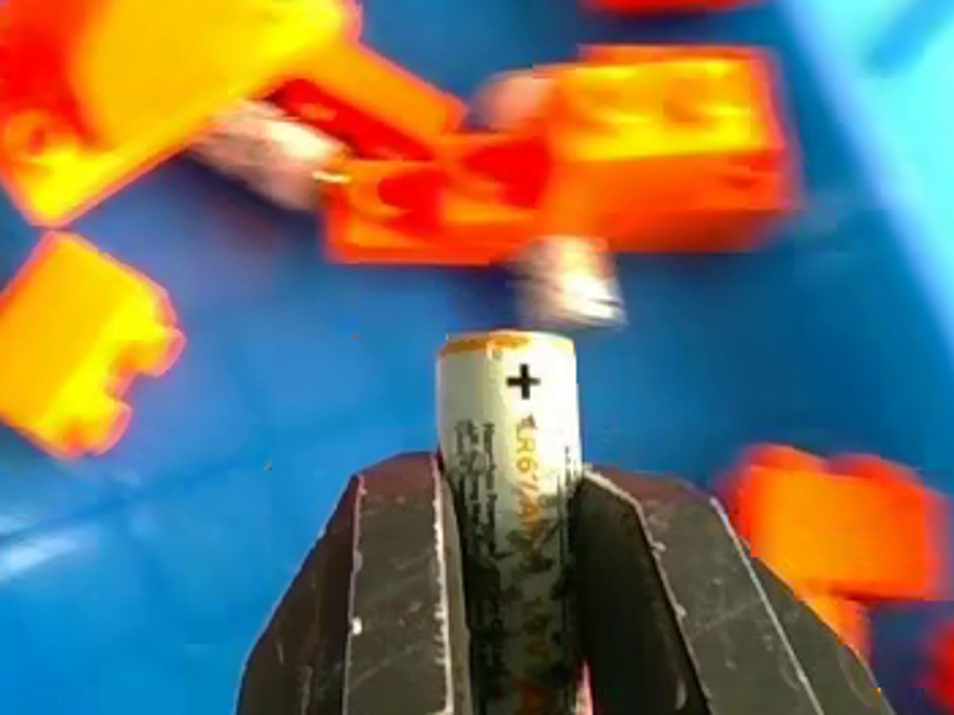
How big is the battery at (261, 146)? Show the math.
Physical size ≈ 2.1 cm
Opposite edges: (214, 120), (323, 181)
Size in the image = √((323 - 214)² + (181 - 120)²) = 125 px
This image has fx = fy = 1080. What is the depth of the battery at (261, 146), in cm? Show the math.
Distance from the camera = focal length · physical size / size in the image = 1080 · 2.1 / 125 = 18.1 cm
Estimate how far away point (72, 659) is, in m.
0.165
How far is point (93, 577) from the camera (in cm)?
16.8
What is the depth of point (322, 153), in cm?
17.9
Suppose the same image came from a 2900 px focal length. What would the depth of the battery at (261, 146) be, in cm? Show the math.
Distance from the camera = focal length · physical size / size in the image = 2900 · 2.1 / 125 = 48.7 cm
